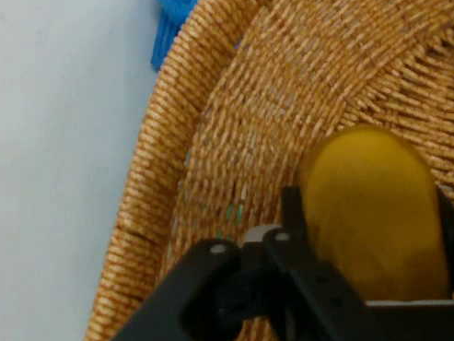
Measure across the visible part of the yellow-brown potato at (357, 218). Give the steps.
Physical span ≈ 3.8 cm
Endpoints: (307, 225), (437, 207)
Apparent span = √((437 − 307)² + (225 − 207)²) = 131 px
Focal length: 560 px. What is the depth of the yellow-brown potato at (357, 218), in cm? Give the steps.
Distance = focal length × physical span / apparent span = 560 × 3.8 / 131 = 16.2 cm
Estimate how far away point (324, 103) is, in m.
0.243
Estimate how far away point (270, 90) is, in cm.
23.3
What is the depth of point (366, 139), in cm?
17.9
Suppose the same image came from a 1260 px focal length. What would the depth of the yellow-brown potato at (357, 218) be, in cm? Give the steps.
Distance = focal length × physical span / apparent span = 1260 × 3.8 / 131 = 36.5 cm
